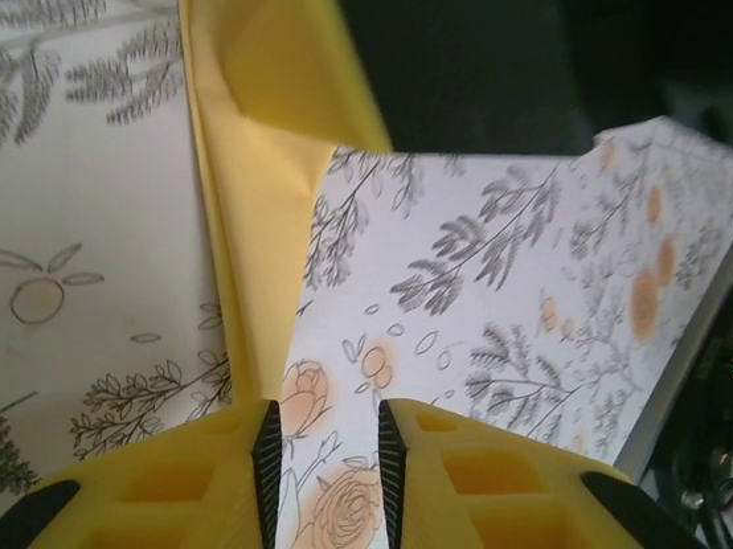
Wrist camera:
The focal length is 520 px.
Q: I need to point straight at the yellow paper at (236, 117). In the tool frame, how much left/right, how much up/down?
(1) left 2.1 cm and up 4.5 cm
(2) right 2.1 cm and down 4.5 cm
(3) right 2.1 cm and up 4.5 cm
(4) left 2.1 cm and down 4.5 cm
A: 1
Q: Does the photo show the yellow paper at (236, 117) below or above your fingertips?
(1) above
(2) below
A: 1
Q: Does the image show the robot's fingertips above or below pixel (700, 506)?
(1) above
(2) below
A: 1
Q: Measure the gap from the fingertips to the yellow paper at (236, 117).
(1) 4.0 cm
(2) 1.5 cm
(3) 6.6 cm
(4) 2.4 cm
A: 3
